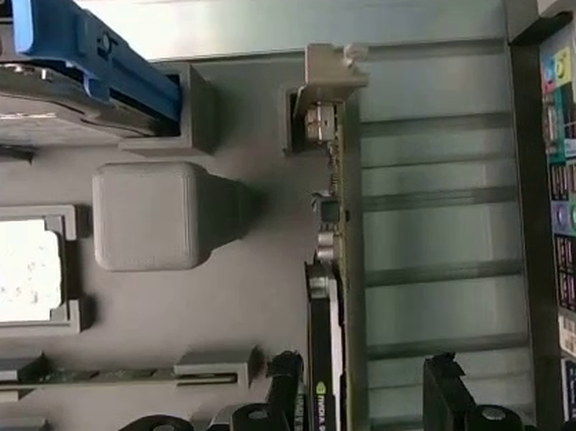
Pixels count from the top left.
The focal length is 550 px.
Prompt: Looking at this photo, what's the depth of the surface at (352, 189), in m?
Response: 0.276

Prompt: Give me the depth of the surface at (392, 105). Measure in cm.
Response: 28.4

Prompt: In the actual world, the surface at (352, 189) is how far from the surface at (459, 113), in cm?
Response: 7.0

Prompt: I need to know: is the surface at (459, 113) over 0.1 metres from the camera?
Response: yes

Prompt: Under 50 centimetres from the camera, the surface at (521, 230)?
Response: yes

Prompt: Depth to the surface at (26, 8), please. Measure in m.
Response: 0.124

